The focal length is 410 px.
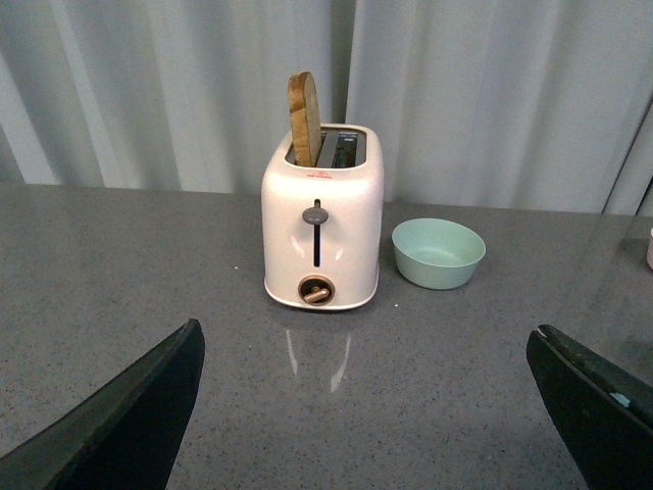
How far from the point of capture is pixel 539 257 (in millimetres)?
595

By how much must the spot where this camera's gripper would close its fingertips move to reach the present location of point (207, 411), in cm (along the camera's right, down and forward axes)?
(-11.3, 12.0, 25.5)

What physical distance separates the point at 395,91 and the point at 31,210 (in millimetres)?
643

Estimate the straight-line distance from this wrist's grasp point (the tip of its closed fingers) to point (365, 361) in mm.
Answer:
323

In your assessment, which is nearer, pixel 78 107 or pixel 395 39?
pixel 395 39

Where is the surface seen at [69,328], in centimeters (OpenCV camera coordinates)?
(-28.2, 8.5, 44.4)

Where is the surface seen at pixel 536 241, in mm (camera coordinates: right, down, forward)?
(331, -15, 638)

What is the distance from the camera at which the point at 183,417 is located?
90mm

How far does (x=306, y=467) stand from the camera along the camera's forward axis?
1.035ft

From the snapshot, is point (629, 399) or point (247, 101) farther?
point (247, 101)

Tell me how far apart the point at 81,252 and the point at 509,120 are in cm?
68.4

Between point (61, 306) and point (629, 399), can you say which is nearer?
point (629, 399)

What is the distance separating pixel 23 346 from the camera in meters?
0.42

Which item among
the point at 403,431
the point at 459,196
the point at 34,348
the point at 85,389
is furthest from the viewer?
the point at 459,196

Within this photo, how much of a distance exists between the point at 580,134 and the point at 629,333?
1.140 ft

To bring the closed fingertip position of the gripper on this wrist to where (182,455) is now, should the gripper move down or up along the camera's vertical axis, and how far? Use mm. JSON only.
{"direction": "down", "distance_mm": 141}

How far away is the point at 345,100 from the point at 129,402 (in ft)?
2.08

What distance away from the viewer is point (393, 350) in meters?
0.42

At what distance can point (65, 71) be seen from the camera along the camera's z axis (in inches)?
25.76

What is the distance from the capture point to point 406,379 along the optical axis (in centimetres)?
39.2

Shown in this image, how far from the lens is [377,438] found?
0.34 metres

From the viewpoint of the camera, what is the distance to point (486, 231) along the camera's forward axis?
0.66 m

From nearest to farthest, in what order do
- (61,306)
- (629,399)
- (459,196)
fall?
(629,399) < (61,306) < (459,196)

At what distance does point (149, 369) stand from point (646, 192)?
2.846 ft

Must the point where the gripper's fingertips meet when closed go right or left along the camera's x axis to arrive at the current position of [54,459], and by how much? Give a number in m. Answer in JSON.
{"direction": "left", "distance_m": 0.048}

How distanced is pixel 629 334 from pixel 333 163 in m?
0.38

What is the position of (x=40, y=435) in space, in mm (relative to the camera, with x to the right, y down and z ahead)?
(-45, 29, 64)
